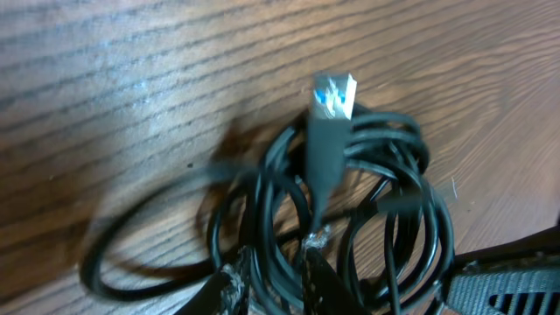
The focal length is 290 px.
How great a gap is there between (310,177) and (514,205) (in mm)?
366

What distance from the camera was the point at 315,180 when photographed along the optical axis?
0.402 feet

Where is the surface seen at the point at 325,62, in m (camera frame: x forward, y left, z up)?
(0.154, -0.024, 0.052)

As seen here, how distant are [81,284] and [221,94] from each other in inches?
3.41

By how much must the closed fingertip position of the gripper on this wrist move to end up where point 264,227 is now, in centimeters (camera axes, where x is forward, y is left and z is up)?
(2.6, 0.6, 0.4)

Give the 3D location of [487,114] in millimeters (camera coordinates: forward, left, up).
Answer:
(286, -210, 45)

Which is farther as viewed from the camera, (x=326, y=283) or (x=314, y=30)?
(x=314, y=30)

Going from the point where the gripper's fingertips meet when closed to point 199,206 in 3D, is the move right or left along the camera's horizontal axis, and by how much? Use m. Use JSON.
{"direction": "left", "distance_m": 0.033}

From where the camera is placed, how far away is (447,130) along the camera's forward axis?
239mm

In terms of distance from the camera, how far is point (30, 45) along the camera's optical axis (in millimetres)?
85

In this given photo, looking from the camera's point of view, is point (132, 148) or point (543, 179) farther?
point (543, 179)

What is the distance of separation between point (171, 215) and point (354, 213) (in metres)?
0.106

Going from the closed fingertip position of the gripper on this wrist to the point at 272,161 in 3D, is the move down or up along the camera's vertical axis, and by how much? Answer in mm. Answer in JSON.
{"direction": "up", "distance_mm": 32}

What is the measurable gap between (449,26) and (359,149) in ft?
0.533

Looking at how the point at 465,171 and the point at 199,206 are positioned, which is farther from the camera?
the point at 465,171

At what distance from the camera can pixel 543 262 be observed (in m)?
0.111

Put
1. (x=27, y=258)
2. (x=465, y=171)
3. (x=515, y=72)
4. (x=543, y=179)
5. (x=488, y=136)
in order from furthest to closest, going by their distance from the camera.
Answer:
(x=543, y=179) → (x=515, y=72) → (x=488, y=136) → (x=465, y=171) → (x=27, y=258)

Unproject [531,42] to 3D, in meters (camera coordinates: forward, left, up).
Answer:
(0.345, -0.307, 0.142)

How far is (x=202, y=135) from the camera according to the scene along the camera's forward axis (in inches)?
4.62

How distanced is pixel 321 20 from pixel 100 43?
105 mm

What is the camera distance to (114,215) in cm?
10.1

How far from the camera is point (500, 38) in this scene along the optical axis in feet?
0.953

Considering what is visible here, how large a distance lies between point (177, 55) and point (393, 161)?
116mm

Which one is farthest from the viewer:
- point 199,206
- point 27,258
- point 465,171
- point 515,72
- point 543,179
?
point 543,179

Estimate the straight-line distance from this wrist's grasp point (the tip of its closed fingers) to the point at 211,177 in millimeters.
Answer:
46

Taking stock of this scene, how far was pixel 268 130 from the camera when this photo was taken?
0.136 meters

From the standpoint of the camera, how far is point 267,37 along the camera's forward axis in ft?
0.432
